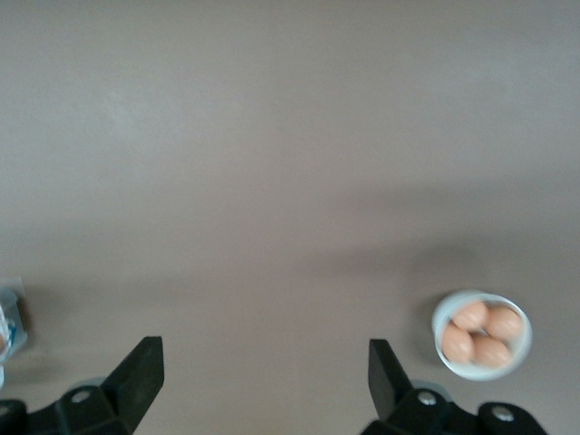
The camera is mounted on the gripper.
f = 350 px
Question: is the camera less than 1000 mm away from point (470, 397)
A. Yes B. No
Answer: A.

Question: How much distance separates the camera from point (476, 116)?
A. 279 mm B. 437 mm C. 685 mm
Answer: B.

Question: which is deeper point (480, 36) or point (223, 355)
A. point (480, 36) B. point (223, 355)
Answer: B.

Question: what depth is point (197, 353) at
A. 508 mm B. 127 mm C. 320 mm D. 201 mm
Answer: A.

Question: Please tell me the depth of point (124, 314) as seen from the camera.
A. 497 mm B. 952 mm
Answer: A.

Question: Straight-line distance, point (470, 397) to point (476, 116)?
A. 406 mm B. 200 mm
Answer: A.

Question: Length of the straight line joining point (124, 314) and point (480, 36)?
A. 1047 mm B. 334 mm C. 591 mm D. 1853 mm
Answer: C.

